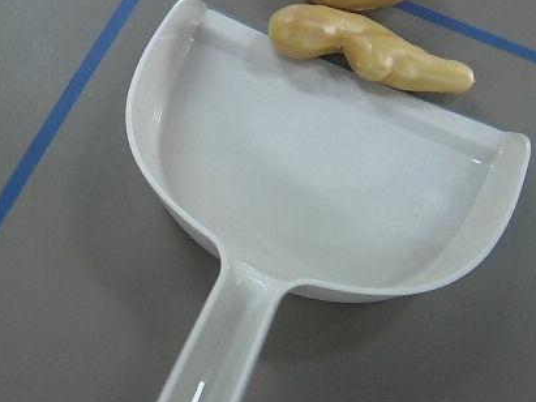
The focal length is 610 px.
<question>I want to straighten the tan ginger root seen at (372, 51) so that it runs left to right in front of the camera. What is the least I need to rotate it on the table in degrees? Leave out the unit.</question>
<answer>18</answer>
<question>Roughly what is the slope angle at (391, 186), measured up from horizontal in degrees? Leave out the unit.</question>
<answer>0</answer>
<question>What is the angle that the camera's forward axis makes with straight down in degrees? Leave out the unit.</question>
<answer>21</answer>
